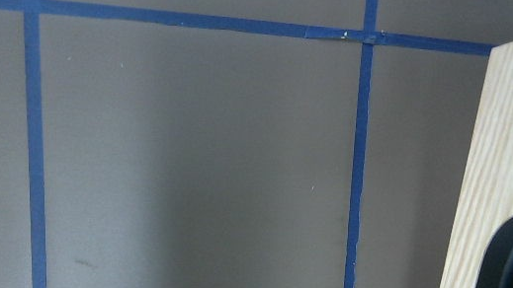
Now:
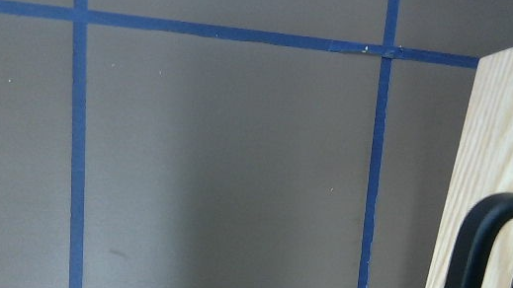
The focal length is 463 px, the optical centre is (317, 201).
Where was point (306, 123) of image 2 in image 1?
[283, 117]
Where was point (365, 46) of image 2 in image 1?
[344, 32]
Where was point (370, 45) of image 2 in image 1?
[349, 31]
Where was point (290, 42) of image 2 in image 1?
[262, 30]
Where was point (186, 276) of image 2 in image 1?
[159, 285]
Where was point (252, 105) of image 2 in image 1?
[224, 98]
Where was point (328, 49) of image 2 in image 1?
[304, 36]
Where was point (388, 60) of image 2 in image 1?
[370, 46]
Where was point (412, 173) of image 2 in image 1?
[399, 167]
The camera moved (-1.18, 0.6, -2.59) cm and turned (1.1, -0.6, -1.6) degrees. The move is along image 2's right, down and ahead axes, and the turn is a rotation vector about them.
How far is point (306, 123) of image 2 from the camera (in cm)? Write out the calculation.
Match in image 1: (283, 117)
Lens distortion: small
Without the rotation = (283, 117) rotated by (-1.1, 0.6, 1.6) degrees = (290, 125)
Parallax in x = 290 - 306 = -16 px
Pixels from centre = 290 - 317 = -27 px
Depth = (focal length · move right - pixels from centre · move ahead) / parallax = (463 · (-1.18) - (-27) · (-2.59)) / (-16) = (-546.34 - 69.93) / (-16) = -616.27 / (-16) = 38.5 cm
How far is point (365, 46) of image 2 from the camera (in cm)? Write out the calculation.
Match in image 1: (344, 32)
Lens distortion: small
Without the rotation = (344, 32) rotated by (-1.1, 0.6, 1.6) degrees = (353, 43)
Parallax in x = 353 - 365 = -12 px
Pixels from centre = 353 - 317 = 36 px
Depth = (focal length · move right - pixels from centre · move ahead) / parallax = (463 · (-1.18) - 36 · (-2.59)) / (-12) = (-546.34 - (-93.24)) / (-12) = -453.1 / (-12) = 37.8 cm
